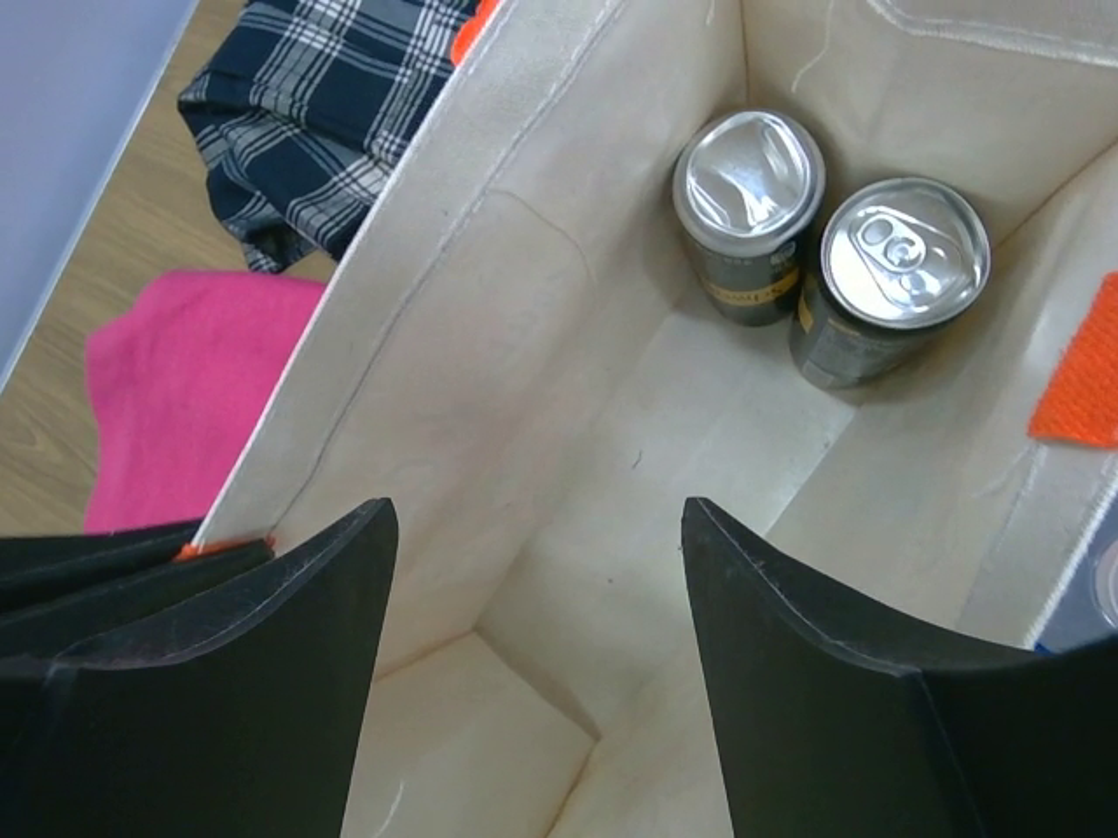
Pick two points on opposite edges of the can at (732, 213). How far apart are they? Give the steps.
Actual span ≈ 5.0 cm
Endpoints: (675, 201), (808, 229)
Span in the image = sqrt((808 - 675)^2 + (229 - 201)^2) = 136 px
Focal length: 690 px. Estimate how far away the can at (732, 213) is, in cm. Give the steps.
Distance from the camera = focal length * actual span / span in the image = 690 * 5.0 / 136 = 25.4 cm
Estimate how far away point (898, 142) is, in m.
0.23
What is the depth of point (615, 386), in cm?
40.0
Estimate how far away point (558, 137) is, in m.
0.20
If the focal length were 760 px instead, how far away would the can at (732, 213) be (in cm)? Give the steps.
Distance from the camera = focal length * actual span / span in the image = 760 * 5.0 / 136 = 27.9 cm
